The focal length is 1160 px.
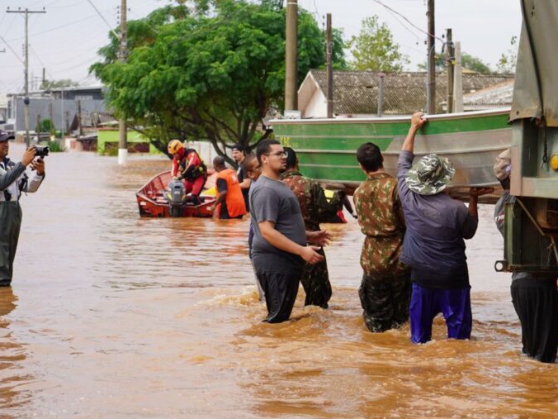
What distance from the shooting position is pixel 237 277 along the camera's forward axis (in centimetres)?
1507

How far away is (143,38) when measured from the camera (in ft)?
186

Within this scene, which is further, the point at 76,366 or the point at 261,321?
the point at 261,321

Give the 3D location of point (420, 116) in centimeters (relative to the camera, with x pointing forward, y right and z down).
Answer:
(1043, 127, -83)

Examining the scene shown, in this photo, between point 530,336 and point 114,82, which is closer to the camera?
point 530,336

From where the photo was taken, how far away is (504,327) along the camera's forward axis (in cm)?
1084

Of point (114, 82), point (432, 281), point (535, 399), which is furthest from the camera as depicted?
point (114, 82)

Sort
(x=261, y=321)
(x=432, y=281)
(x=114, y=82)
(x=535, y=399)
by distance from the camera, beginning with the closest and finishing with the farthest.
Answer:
1. (x=535, y=399)
2. (x=432, y=281)
3. (x=261, y=321)
4. (x=114, y=82)

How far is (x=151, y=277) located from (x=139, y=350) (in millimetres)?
5325

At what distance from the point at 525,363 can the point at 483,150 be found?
3180 millimetres

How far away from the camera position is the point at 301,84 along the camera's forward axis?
46702mm

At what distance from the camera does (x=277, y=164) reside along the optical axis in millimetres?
9536

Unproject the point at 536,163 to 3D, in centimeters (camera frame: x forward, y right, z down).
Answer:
(714, 160, -29)

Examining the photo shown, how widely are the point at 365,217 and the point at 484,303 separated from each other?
11.9ft

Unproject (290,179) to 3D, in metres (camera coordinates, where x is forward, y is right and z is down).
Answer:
(10.73, 0.11, -0.27)

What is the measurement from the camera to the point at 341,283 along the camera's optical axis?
1451cm

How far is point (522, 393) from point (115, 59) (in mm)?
53407

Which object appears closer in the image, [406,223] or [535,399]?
[535,399]

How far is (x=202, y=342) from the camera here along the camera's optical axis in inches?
391

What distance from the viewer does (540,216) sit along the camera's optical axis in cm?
740

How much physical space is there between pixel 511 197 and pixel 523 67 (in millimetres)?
1106

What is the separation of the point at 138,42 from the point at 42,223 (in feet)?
112

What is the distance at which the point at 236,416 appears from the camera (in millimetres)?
7146
